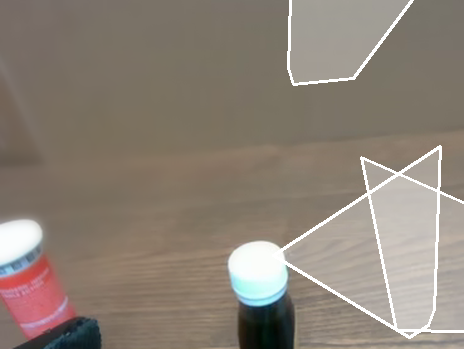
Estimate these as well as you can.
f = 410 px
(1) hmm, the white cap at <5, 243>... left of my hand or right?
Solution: left
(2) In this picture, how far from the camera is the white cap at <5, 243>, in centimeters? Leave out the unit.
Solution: 20.5
